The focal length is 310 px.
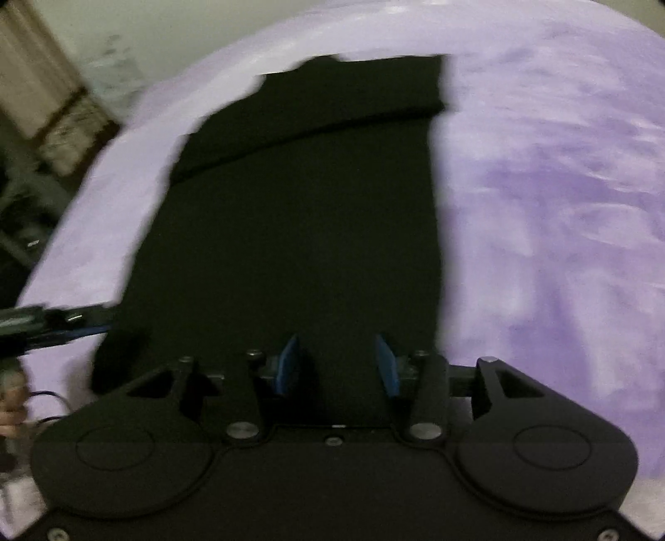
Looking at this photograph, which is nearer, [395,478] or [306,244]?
[395,478]

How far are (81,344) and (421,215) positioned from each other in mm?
428

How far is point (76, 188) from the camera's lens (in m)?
1.219

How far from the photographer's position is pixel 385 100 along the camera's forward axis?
0.290 meters

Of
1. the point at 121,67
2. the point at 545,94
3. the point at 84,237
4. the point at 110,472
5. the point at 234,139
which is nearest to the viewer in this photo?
the point at 110,472

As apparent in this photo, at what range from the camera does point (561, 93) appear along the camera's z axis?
21.0 centimetres

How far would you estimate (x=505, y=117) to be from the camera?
22.0 cm

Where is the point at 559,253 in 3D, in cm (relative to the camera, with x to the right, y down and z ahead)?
(14.0, -1.0, 15.6)

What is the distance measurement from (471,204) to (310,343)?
5.46 inches

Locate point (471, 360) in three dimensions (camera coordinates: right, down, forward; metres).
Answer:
(0.074, 0.049, 0.151)

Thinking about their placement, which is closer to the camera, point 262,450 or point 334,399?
point 262,450

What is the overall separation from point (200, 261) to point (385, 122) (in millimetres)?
217

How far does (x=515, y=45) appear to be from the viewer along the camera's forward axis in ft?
0.911

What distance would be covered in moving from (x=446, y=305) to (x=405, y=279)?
30mm

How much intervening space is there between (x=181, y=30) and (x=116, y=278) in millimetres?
1623

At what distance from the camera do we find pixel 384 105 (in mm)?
285

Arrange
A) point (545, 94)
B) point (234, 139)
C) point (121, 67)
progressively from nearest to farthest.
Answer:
1. point (545, 94)
2. point (234, 139)
3. point (121, 67)

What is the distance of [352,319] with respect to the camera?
0.180 meters

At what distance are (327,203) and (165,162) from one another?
396mm

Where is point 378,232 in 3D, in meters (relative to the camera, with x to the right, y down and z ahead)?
(0.029, -0.026, 0.207)

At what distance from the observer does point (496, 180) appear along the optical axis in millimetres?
193

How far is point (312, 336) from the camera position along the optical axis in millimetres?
179

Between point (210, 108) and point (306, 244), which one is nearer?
point (306, 244)
